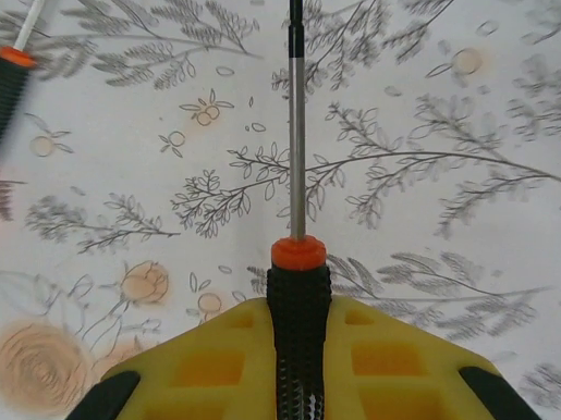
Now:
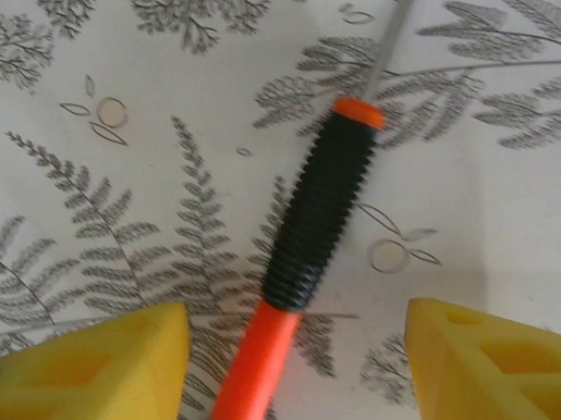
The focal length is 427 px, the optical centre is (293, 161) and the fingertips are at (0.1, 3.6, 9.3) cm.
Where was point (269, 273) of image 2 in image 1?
out of view
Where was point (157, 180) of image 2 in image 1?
out of view
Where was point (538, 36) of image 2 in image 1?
[127, 20]
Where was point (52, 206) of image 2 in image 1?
out of view
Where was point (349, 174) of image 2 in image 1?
[10, 93]
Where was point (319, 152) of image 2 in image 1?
out of view
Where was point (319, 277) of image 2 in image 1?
out of view
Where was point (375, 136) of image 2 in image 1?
[29, 72]
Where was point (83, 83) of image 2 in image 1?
out of view
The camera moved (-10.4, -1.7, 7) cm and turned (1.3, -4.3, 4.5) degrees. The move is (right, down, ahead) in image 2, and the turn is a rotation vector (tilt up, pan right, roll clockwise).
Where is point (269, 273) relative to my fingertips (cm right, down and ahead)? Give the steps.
Same point in image 1: out of view, so can't triangulate
Estimated depth ≈ 9.3 cm
Right of the camera = (x − centre x) × depth / focal length = (269 − 293) × 9.3 / 427 = -0.5 cm
Down from the camera = (y − centre y) × depth / focal length = (273 − 161) × 9.3 / 427 = 2.4 cm
From the fingertips = (right, down, depth) − fingertips = (-0.5, 2.4, 9.3) − (0.1, 3.6, 9.3) = (-0.6, -1.2, 0.0) cm
Would closing now pinch that exact spot? maybe
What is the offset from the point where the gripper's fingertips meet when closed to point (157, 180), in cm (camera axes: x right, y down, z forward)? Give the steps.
Same point in image 1: out of view, so can't triangulate
Estimated depth ≈ 10.2 cm
Right of the camera = (x − centre x) × depth / focal length = (157 − 293) × 10.2 / 427 = -3.2 cm
Down from the camera = (y − centre y) × depth / focal length = (180 − 161) × 10.2 / 427 = 0.5 cm
From the fingertips = (right, down, depth) − fingertips = (-3.2, 0.5, 10.2) − (0.1, 3.6, 9.3) = (-3.3, -3.1, 0.9) cm
Would closing now pinch that exact spot? no
